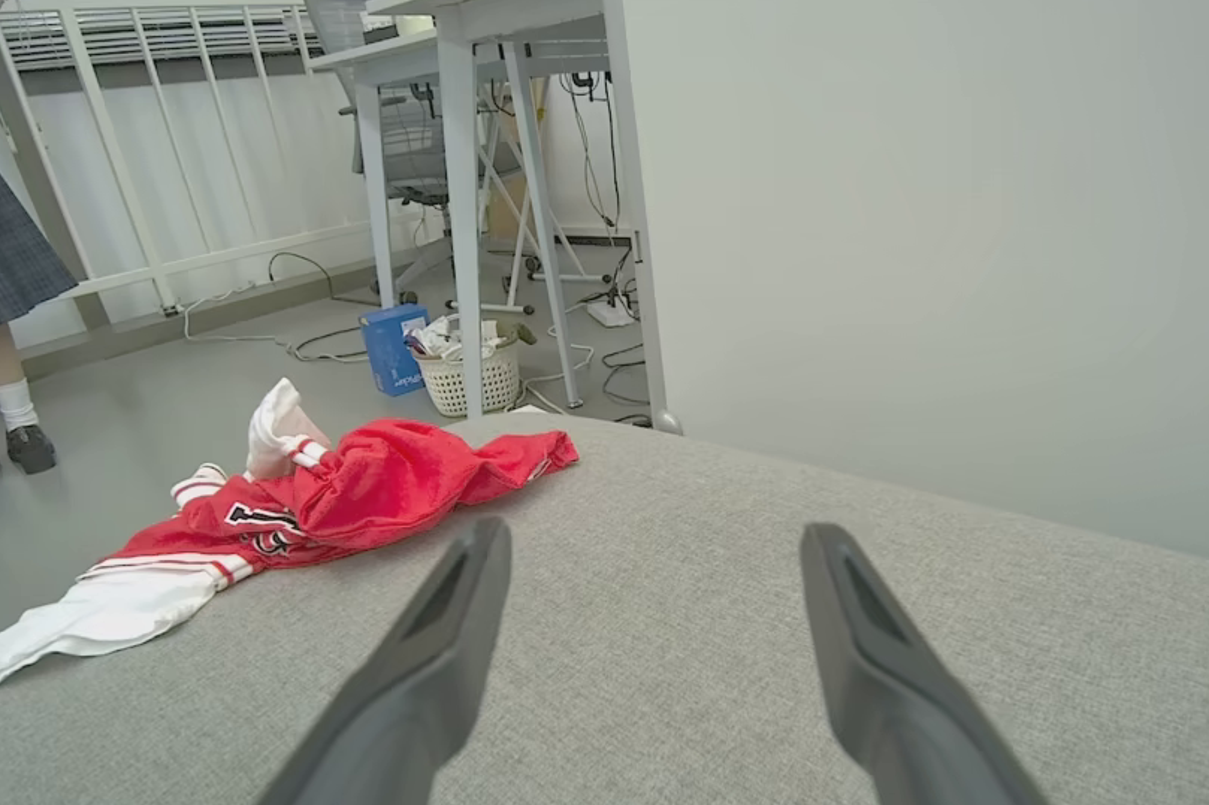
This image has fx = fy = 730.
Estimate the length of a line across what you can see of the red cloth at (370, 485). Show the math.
Actual span ≈ 31.7 cm
Opposite edges: (99, 563), (559, 431)
Span in the image = √((559 − 99)² + (563 − 431)²) = 479 px
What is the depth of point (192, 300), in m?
2.681
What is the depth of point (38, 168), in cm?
221.9
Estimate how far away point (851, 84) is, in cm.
56.4
